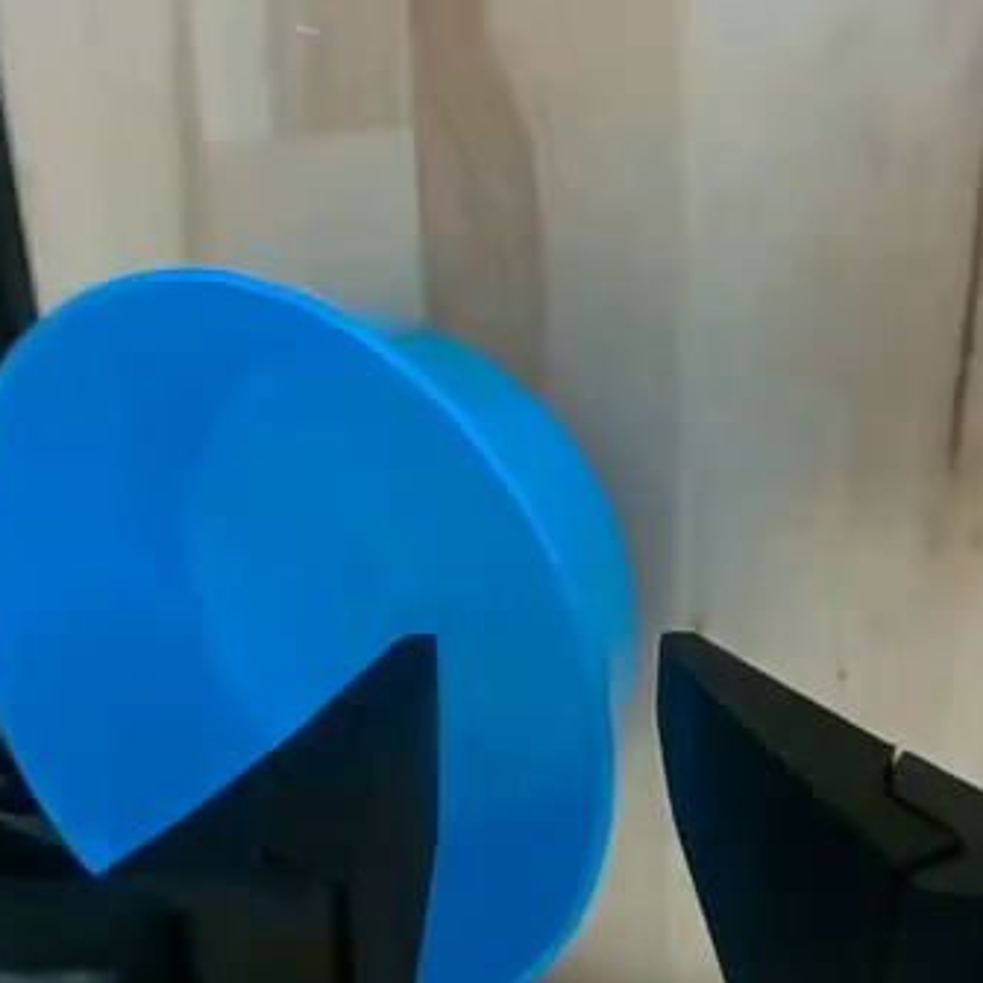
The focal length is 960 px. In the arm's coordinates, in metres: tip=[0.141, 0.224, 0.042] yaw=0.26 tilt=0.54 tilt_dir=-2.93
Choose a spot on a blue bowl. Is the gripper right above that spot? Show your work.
Blue bowl: at (280, 488)
Going straight down, the gripper lands at: (633, 624)
Offset right in the picture: about -0.077 m
Offset up in the picture: about 0.001 m
Picture right, in the arm's axes = (cos(yaw), sin(yaw)) = (cos(0.26), sin(0.26)) = (0.966, 0.257)
Picture up, in the arm's axes = (-sin(yaw), cos(yaw)) = (-0.257, 0.966)
Move = offset right * picture right + offset up * picture up = -0.077 * (0.966, 0.257) + 0.001 * (-0.257, 0.966) = (-0.075, -0.019) m
Goal = tip + move = (0.141, 0.224) + (-0.075, -0.019) = (0.066, 0.205) m
Length of the move = sqrt((-0.075)^2 + (-0.019)^2) = 0.077 m
Lined up (within 0.02 m)? 0.077 >= 0.02, so no
